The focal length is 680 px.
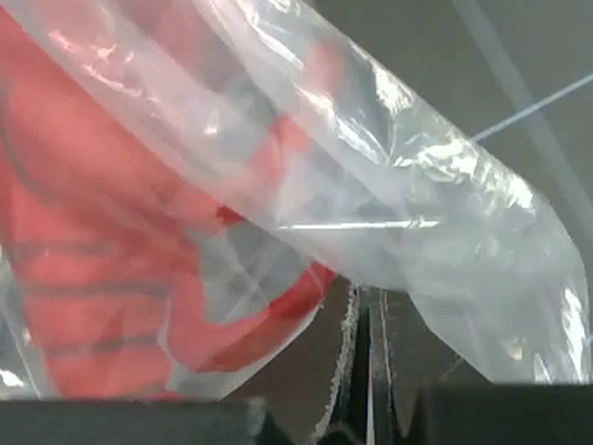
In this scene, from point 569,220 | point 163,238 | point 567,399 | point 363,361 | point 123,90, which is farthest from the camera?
point 569,220

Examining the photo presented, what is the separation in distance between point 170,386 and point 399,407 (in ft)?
0.570

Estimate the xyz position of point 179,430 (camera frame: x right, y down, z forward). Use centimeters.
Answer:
(-0.6, 1.0, 3.5)

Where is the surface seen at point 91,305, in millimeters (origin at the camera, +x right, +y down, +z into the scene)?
(-69, 28, 242)

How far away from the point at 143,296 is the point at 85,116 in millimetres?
64

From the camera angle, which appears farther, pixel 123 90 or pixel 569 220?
pixel 569 220

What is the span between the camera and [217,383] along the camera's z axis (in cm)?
24.2

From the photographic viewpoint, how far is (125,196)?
242 mm

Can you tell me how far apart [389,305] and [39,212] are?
0.518 ft

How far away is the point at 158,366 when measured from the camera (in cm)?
24.1

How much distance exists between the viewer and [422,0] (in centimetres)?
31.9

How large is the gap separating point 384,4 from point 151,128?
5.54 inches

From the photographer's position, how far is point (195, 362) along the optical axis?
244mm

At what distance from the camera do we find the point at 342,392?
8.6cm

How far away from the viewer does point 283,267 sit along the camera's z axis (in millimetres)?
259

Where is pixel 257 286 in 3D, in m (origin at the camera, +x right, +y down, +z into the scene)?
(-0.014, 0.024, 0.255)

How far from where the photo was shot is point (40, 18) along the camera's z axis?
23.0cm

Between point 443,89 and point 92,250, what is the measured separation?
0.551 feet

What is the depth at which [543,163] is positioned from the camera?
1.040 ft

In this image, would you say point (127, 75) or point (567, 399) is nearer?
point (567, 399)

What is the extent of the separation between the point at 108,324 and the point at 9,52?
0.326 feet

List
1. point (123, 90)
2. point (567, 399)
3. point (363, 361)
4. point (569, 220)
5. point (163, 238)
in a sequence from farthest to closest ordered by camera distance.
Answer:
point (569, 220), point (163, 238), point (123, 90), point (363, 361), point (567, 399)
